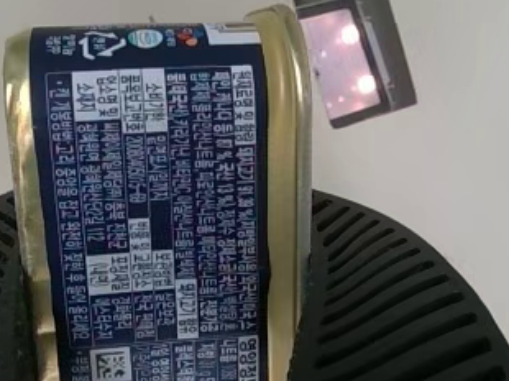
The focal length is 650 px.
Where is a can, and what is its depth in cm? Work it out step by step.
Location: (160, 137)
Opposite edges: (24, 264), (308, 237)
Size in pixels = sqrt((308 - 24)**2 + (264 - 237)**2) = 285 px
Real size ~ 4.5 cm
Depth = focal length * real size / size in pixels = 650 * 4.5 / 285 = 10.3 cm
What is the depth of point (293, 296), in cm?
10.6
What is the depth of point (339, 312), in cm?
9.0
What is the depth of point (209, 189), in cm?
10.0
